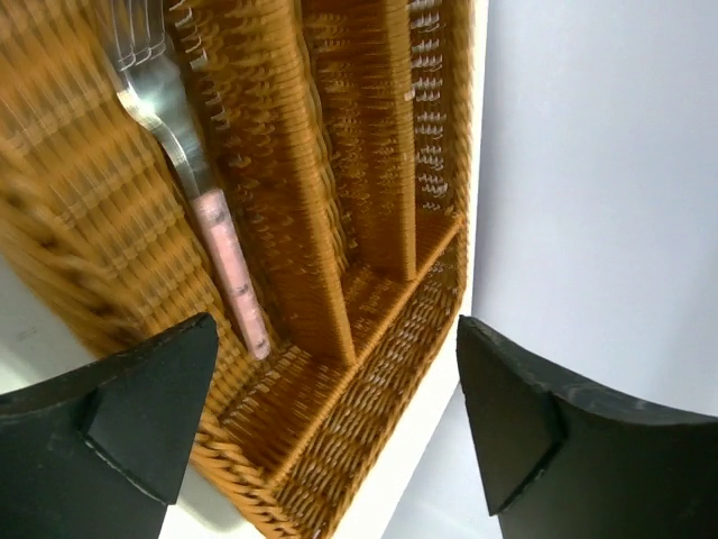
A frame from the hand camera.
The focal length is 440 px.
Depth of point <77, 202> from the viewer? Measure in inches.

6.3

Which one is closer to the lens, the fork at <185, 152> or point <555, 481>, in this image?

point <555, 481>

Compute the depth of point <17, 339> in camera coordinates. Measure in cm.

16.3

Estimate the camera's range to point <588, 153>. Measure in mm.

510

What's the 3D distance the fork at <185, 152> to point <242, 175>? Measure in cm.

3.0

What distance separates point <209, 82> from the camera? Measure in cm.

17.7

